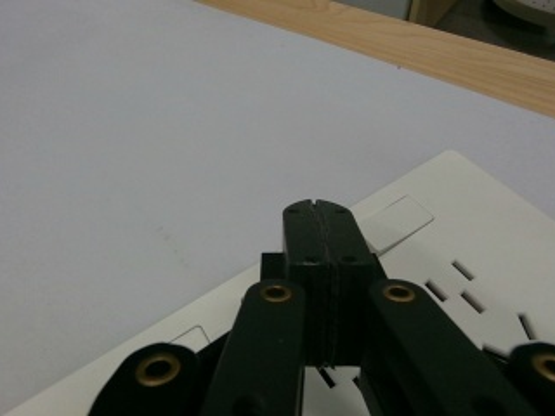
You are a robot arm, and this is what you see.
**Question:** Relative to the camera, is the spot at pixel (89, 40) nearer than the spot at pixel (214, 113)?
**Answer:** no

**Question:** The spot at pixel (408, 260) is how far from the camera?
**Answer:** ~4.9 in

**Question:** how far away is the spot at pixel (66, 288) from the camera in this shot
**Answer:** ~6.1 in

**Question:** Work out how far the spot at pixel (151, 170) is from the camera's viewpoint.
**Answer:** ~7.6 in

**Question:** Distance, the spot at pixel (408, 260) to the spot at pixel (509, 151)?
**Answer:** ~4.1 in

